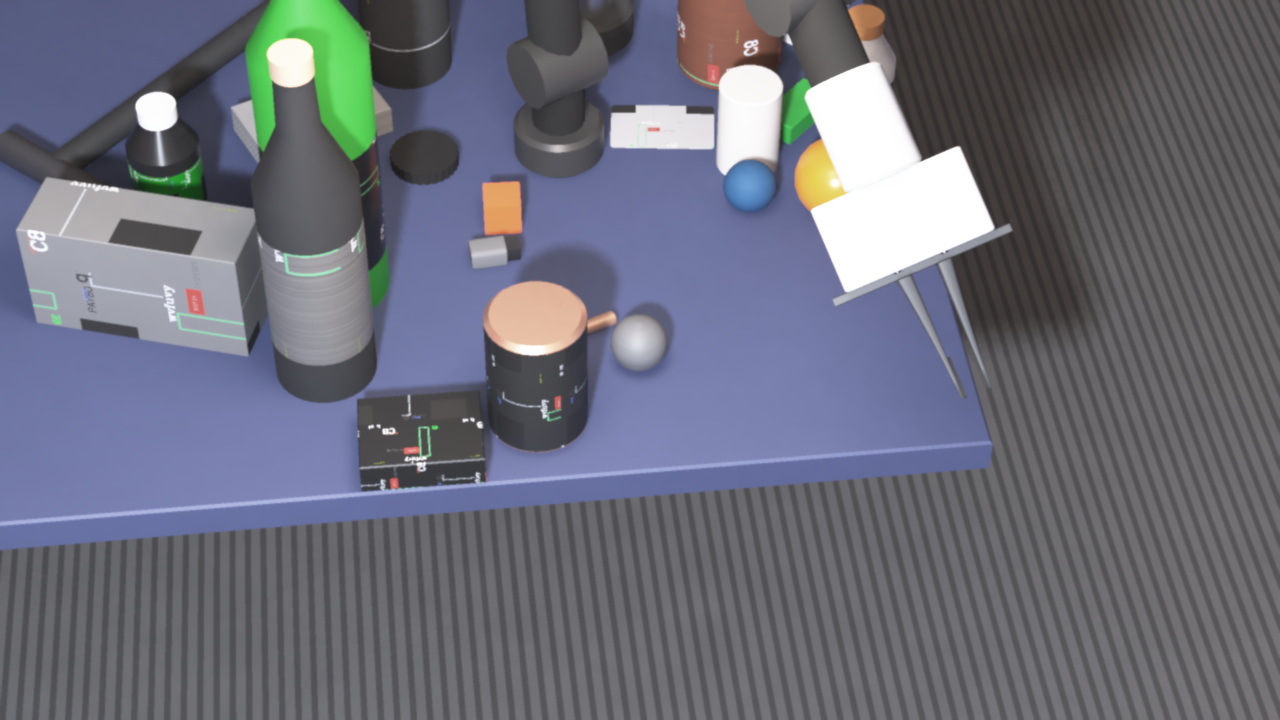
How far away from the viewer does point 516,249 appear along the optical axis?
1968 mm

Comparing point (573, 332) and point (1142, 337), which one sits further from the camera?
point (1142, 337)

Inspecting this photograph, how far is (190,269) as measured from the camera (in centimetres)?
185.0

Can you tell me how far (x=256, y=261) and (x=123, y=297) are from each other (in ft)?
0.340

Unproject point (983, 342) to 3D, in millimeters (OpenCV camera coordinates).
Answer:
(387, -20, 2831)

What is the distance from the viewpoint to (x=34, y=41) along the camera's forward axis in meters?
2.172

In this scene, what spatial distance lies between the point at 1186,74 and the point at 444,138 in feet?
4.599

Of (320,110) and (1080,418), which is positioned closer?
(320,110)

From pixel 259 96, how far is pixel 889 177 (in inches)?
18.03

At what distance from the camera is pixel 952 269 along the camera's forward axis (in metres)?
1.675

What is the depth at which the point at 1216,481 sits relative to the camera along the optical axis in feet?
8.814

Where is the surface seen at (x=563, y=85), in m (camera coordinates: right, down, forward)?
(-0.060, -0.217, 1.985)

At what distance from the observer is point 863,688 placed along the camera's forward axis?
2.490 meters

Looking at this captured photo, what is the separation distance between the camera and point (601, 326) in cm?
192.1

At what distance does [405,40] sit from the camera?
2.092 m

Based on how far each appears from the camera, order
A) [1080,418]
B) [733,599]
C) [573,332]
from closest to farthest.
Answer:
[573,332]
[733,599]
[1080,418]

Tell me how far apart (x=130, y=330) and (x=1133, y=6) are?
1755mm
